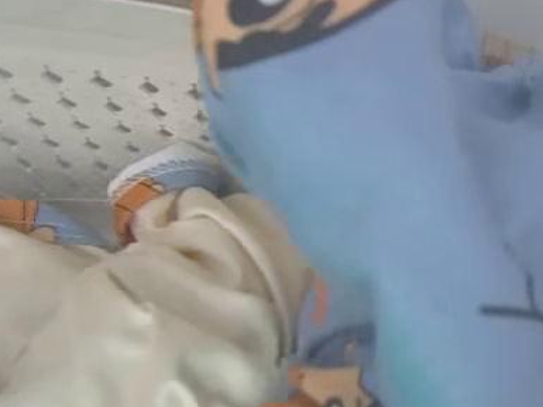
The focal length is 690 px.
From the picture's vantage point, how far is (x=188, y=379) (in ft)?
0.595

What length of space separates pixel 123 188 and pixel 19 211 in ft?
0.106

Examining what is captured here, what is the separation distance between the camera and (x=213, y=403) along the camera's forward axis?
0.591ft

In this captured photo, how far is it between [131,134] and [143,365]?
0.070 meters

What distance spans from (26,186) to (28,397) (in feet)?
0.251

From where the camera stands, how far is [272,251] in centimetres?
21.6

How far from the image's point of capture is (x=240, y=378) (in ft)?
0.605

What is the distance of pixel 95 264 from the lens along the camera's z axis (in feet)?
0.744

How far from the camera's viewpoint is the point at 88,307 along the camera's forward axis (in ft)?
0.662

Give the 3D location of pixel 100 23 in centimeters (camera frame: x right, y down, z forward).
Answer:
(-3.7, -4.1, 18.0)

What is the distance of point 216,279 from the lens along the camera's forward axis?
0.674 ft

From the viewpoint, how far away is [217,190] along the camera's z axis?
0.776 feet

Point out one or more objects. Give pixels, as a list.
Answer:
- light blue garment (429, 268)

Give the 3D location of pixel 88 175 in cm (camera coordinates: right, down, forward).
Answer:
(-5.2, -0.8, 23.9)
